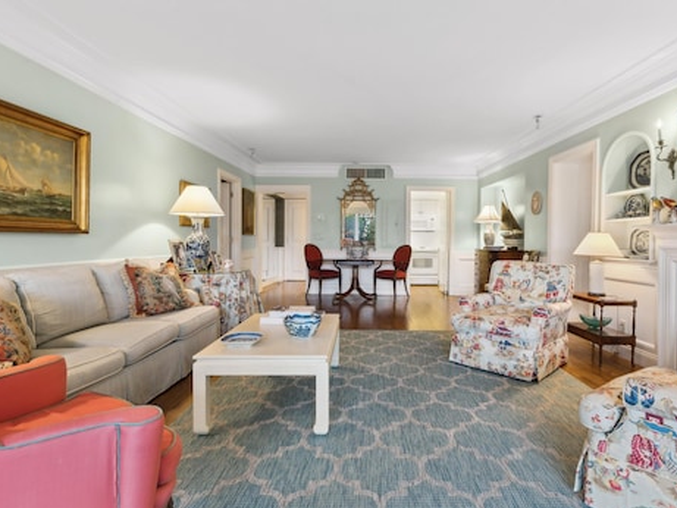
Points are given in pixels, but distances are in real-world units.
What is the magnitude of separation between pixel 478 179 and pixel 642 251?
379 centimetres

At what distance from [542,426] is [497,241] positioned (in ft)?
15.5

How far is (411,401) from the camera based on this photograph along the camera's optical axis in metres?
2.47

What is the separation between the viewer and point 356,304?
613 centimetres

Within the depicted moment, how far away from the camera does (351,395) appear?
2.57 metres

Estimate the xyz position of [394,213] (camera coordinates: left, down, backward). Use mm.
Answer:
(-1095, -779, -7034)

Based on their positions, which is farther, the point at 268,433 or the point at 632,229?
the point at 632,229

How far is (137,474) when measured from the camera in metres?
1.00

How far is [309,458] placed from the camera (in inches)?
73.9

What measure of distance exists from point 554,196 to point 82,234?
4875mm

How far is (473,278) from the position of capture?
697 cm

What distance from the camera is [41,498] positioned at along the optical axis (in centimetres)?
94

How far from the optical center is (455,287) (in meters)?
6.99

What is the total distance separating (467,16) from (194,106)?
2.96 meters

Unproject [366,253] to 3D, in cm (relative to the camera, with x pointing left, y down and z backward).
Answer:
(-56, -2, -702)

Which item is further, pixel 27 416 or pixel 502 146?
pixel 502 146

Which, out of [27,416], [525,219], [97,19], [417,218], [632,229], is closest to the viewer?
[27,416]

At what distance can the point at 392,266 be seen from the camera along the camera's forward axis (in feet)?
22.9

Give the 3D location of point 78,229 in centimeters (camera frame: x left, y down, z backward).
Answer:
(195, -19, -299)

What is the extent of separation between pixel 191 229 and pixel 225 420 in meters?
2.96

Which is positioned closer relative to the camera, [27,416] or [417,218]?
[27,416]

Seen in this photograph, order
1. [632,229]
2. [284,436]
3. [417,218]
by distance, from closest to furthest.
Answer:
1. [284,436]
2. [632,229]
3. [417,218]

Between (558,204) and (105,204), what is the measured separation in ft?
15.9
